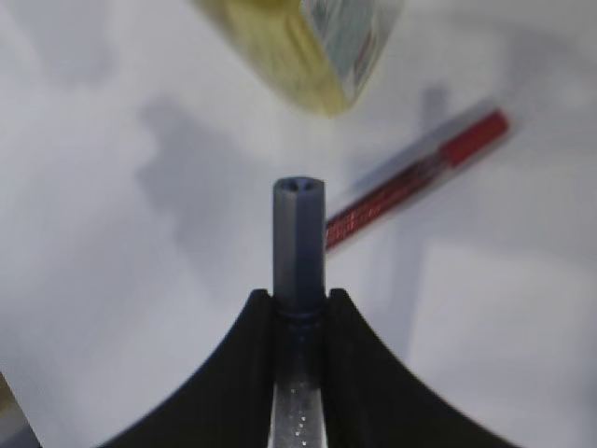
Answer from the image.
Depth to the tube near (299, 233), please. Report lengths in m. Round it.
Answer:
approximately 0.10 metres
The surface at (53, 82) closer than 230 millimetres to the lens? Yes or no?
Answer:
no
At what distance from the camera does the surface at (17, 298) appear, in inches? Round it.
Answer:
approximately 13 inches
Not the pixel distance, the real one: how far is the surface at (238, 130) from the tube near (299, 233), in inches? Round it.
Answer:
approximately 7 inches
